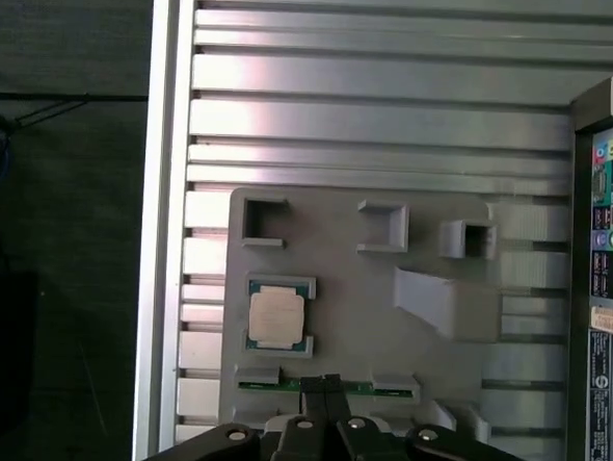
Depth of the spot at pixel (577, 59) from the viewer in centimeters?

36.3 cm

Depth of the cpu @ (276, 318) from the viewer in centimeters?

33.0 cm

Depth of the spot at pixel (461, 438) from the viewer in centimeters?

10.8 cm

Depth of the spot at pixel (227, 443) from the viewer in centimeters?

10.1 cm

